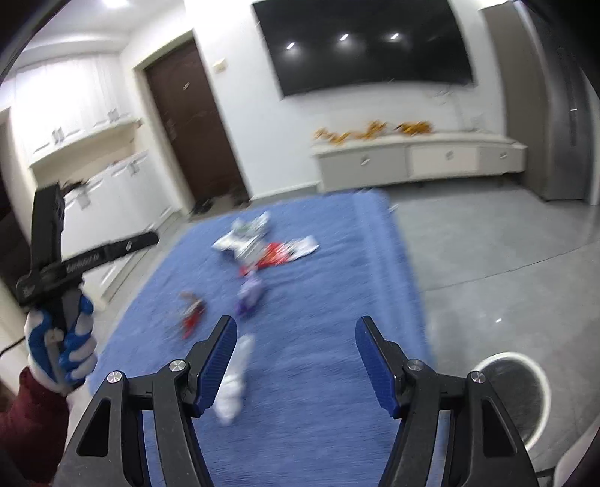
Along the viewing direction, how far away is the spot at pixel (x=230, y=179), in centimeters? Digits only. 233.2
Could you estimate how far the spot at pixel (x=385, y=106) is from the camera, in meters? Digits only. 1.297
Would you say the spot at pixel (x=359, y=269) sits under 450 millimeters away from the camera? yes
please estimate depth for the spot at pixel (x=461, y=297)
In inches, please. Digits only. 29.0
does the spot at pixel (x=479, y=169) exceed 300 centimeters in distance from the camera no
